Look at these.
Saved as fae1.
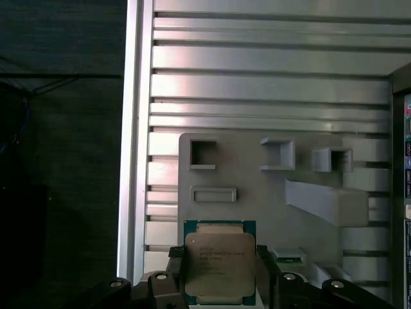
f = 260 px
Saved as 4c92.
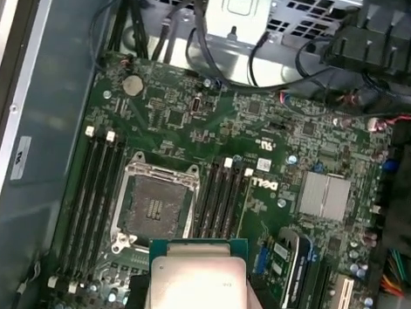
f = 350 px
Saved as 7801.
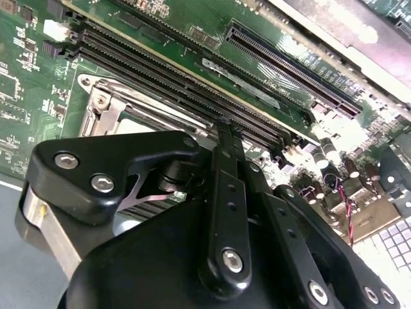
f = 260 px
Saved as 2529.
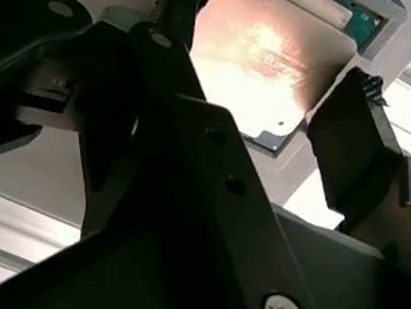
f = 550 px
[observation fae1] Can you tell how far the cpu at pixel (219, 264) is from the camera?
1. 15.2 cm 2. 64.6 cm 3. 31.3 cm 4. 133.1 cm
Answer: 1
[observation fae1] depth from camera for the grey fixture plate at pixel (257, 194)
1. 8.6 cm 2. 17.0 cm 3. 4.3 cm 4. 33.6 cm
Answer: 4
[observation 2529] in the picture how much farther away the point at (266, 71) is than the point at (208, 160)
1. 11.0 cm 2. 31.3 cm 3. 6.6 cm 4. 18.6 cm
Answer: 3
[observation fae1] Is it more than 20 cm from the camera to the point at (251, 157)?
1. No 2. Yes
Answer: 2
